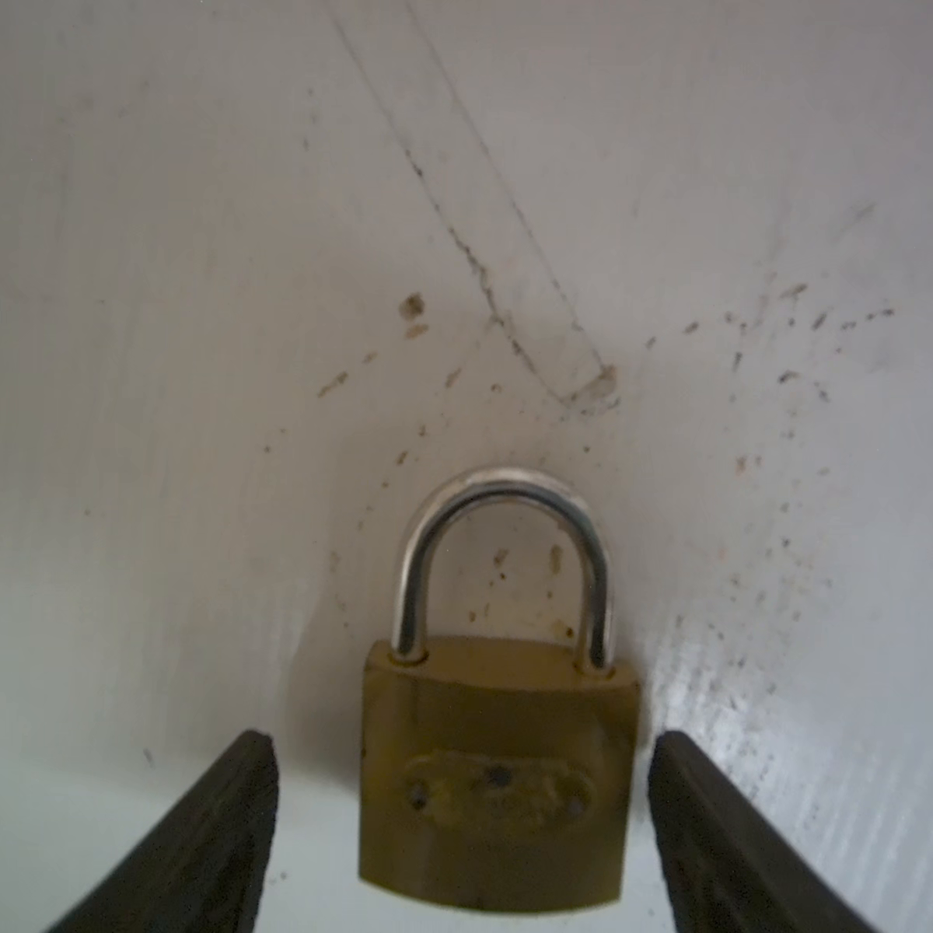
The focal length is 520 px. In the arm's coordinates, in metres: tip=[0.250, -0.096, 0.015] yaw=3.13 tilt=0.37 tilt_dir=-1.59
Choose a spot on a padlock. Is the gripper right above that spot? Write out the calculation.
Padlock: pixel (496, 776)
Where the gripper would land: (460, 767)
Offset right in the image ~ 0.006 m
Offset up in the image ~ 0.002 m
Image right, in the arm's axes = (cos(yaw), sin(yaw)) = (cos(3.13), sin(3.13)) = (-1.000, 0.012)
Image up, in the arm's axes = (-sin(yaw), cos(yaw)) = (-0.012, -1.000)
Move = offset right * image right + offset up * image up = 0.006 * (-1.000, 0.012) + 0.002 * (-0.012, -1.000) = (-0.006, -0.002) m
Goal = tip + move = (0.250, -0.096) + (-0.006, -0.002) = (0.244, -0.098) m
Distance to move = sqrt((-0.006)**2 + (-0.002)**2) = 0.006 m
Lined up (within 0.02 m)? 0.006 < 0.02, so yes
